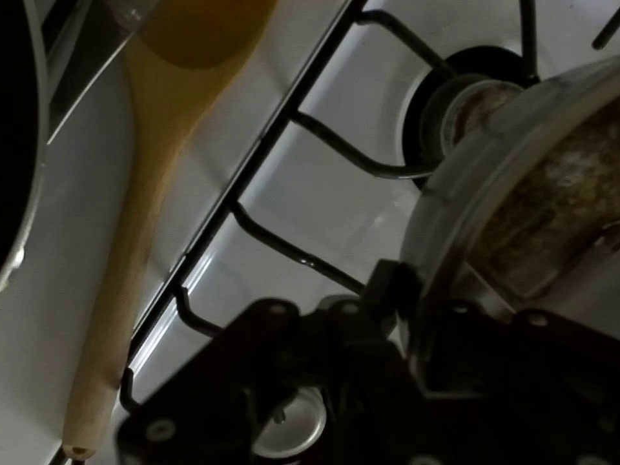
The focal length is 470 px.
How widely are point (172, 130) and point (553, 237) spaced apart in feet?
0.535

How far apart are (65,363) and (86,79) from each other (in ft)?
0.495

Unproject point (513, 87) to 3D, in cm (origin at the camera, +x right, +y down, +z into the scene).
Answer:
(11.8, -8.4, 27.5)

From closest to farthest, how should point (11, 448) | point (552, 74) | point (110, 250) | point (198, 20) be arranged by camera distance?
point (198, 20)
point (110, 250)
point (11, 448)
point (552, 74)

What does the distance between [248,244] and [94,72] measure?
123 millimetres

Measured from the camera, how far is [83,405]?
25.1cm

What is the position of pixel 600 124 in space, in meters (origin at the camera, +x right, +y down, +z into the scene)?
(0.096, -0.036, 0.158)

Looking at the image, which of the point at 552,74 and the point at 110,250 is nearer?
the point at 110,250

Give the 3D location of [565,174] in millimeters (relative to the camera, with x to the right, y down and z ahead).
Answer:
(87, -20, 162)

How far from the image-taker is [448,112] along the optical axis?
0.281 meters

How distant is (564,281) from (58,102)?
0.710ft

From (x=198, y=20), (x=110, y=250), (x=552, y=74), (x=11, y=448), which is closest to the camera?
(x=198, y=20)

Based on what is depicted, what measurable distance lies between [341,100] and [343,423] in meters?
0.210

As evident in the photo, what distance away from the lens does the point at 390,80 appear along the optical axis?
0.273 meters

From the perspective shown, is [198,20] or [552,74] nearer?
[198,20]

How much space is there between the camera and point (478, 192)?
0.123m

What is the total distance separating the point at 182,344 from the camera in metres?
0.293

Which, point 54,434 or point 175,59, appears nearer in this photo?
point 175,59

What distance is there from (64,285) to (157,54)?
126mm

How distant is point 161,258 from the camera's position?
24.8cm

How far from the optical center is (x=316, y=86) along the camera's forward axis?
0.846 ft

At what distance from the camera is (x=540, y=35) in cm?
28.2

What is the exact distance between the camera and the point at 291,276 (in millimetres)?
298
